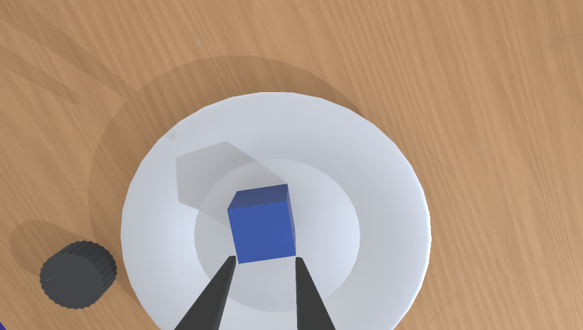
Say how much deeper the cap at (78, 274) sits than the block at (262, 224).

Close to 32 millimeters.

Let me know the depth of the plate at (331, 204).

Looks like 237 millimeters.

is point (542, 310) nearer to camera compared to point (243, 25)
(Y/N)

N

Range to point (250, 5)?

210 millimeters or so.

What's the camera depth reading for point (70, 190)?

The depth is 238 millimeters.

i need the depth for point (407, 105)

225 millimeters or so.

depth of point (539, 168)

That's 235 millimeters.

